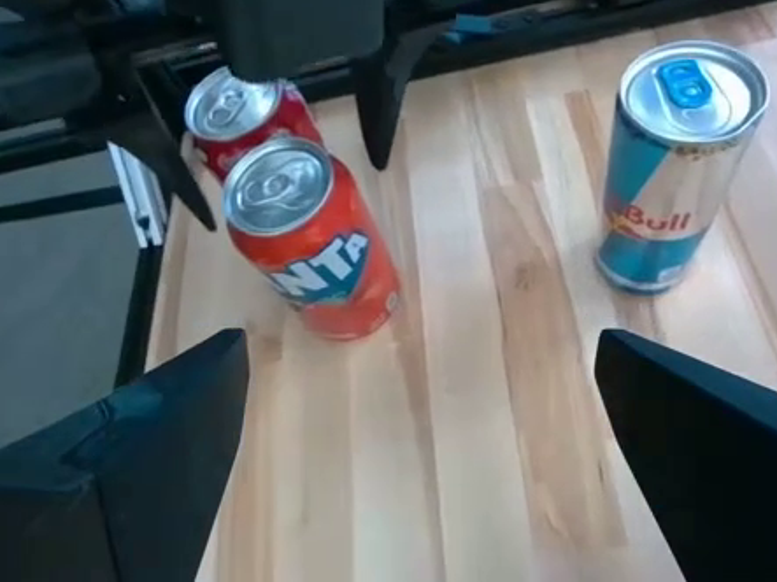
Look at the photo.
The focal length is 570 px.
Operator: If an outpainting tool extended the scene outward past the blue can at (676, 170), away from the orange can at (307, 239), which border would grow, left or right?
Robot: right
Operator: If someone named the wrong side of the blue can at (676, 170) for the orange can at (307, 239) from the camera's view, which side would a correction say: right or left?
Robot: left
